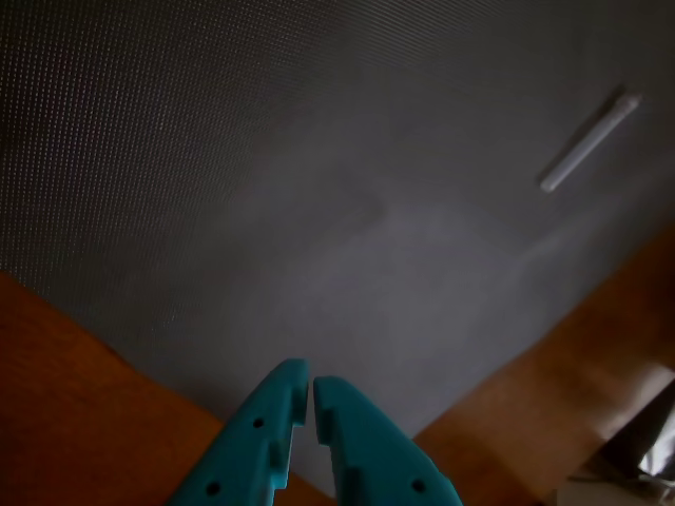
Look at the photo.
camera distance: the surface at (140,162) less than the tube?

Yes.

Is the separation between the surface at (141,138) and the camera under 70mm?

No.

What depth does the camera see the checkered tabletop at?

I can't spot any checkered tabletop.

